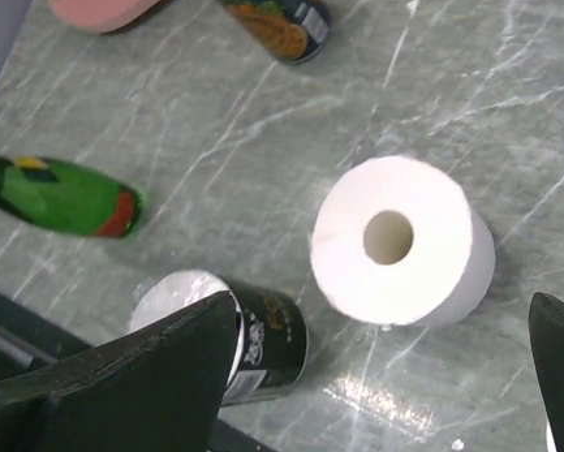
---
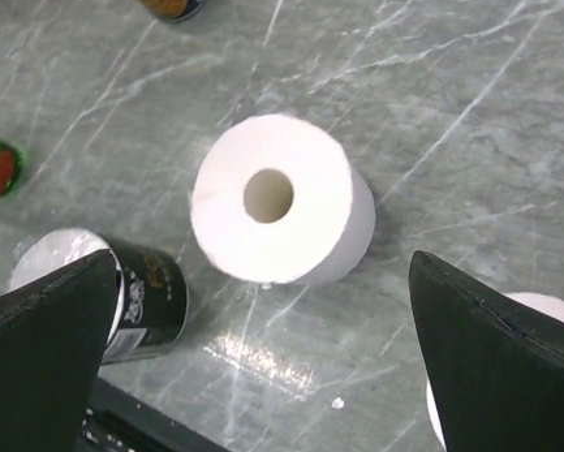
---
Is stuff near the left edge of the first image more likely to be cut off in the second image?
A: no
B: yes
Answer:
B: yes
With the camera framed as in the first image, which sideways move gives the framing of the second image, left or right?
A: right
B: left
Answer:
A: right
